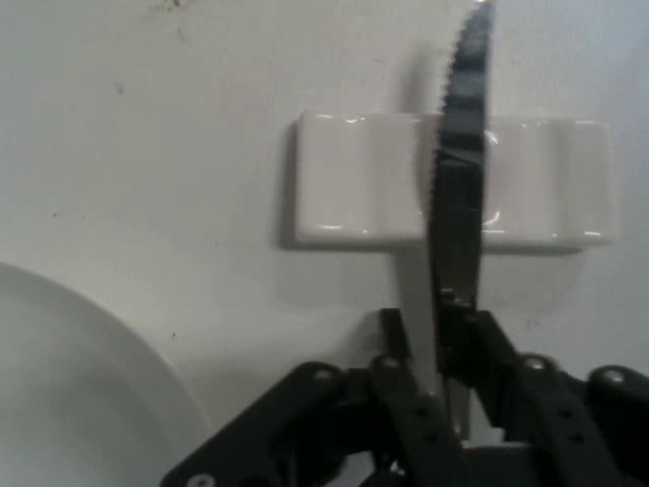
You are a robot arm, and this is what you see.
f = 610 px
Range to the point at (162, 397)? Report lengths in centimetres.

19.1 centimetres

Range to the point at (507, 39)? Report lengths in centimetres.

22.0 centimetres

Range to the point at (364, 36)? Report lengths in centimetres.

21.6 centimetres

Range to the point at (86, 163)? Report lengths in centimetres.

20.7 centimetres

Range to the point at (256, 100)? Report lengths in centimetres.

21.3 centimetres

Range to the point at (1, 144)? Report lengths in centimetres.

20.5 centimetres

